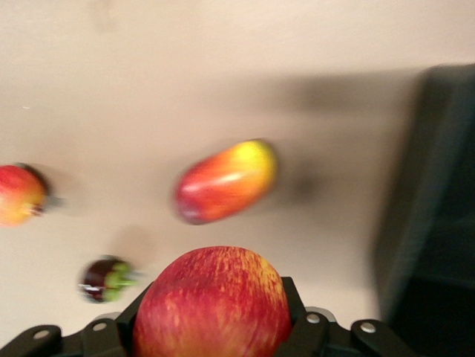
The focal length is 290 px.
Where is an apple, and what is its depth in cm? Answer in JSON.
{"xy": [211, 304], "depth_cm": 10.0}
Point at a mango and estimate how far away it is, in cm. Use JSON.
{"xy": [226, 183], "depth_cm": 27.4}
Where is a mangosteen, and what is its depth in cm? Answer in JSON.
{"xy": [107, 278], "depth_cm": 39.9}
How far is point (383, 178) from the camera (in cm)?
28.9
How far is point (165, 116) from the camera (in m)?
0.316
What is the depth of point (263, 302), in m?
0.106
